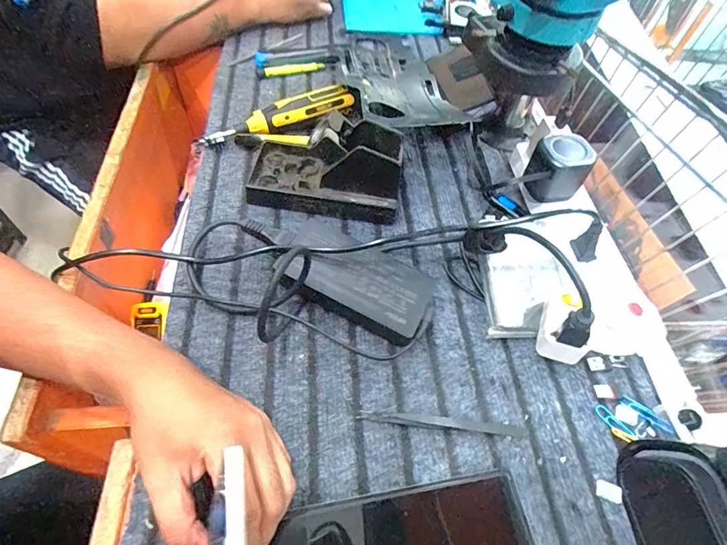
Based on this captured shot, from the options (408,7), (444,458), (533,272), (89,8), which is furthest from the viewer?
(408,7)

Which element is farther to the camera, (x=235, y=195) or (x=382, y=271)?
(x=235, y=195)

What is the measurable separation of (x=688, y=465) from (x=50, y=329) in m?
0.437

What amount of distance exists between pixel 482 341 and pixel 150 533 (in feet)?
0.959

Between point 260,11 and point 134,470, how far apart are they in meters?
0.615

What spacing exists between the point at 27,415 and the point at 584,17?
0.547m

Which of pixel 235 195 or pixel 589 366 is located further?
pixel 235 195

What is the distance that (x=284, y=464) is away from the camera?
27.3 cm

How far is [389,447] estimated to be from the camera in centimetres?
31.9

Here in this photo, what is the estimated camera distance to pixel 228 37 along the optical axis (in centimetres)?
62.5

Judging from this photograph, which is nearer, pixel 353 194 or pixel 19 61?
pixel 353 194

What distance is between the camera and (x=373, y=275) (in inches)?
14.93

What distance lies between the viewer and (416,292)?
373 millimetres

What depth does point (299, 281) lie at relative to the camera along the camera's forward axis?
36.2cm

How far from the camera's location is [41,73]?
65.2cm

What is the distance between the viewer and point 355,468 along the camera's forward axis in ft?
1.015

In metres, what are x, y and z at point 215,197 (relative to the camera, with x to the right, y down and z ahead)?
(-0.162, -0.081, 0.451)

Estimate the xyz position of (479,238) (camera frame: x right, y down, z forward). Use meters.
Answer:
(0.106, -0.031, 0.377)

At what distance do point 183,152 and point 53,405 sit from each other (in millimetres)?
475

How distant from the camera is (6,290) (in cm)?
29.5

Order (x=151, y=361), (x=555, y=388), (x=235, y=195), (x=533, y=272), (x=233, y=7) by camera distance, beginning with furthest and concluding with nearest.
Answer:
(x=233, y=7) → (x=235, y=195) → (x=533, y=272) → (x=555, y=388) → (x=151, y=361)

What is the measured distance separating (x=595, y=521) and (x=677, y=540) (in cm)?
4.9

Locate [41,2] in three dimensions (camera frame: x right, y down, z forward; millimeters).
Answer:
(-389, -326, 500)
